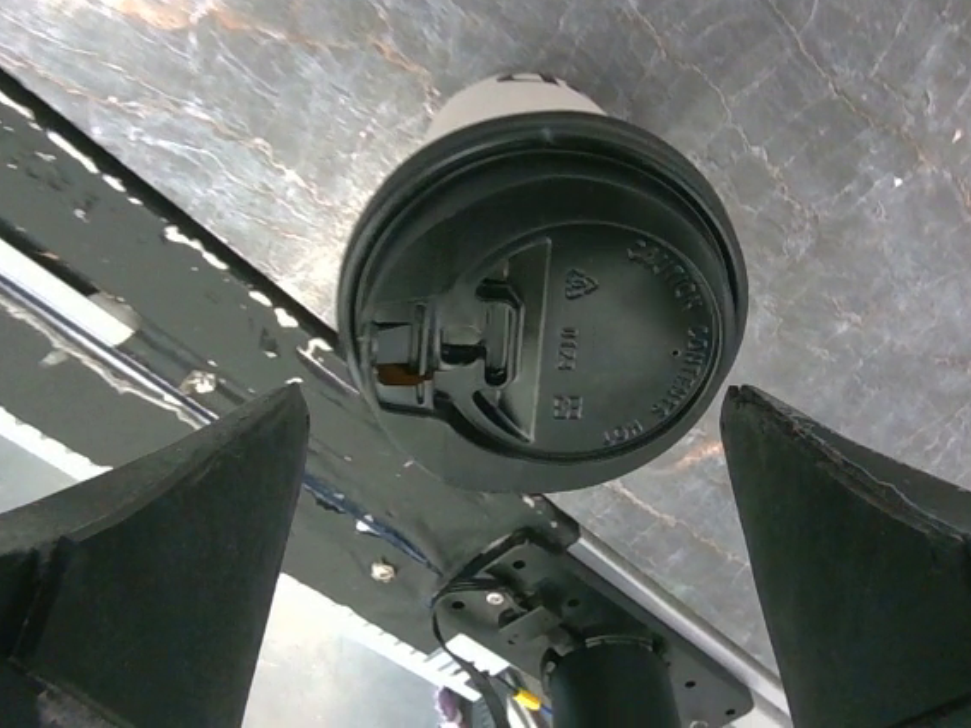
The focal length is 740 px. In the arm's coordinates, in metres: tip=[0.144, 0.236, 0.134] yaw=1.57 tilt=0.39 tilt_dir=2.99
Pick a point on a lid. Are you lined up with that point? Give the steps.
Lid: at (542, 292)
Spot straight below the gripper: (510, 383)
Offset right in the picture ≈ 0.006 m
Offset up in the picture ≈ 0.021 m
Picture right, in the arm's axes = (cos(yaw), sin(yaw)) = (cos(1.57), sin(1.57)) = (0.001, 1.000)
Picture up, in the arm's axes = (-sin(yaw), cos(yaw)) = (-1.000, 0.001)
Move = offset right × picture right + offset up × picture up = 0.006 × (0.001, 1.000) + 0.021 × (-1.000, 0.001) = (-0.021, 0.006) m
New position = tip + move = (0.144, 0.236) + (-0.021, 0.006) = (0.123, 0.242) m
Distance to move = √((-0.021)² + 0.006²) = 0.022 m
Lined up (within 0.02 m)? 0.022 ≥ 0.02, so no
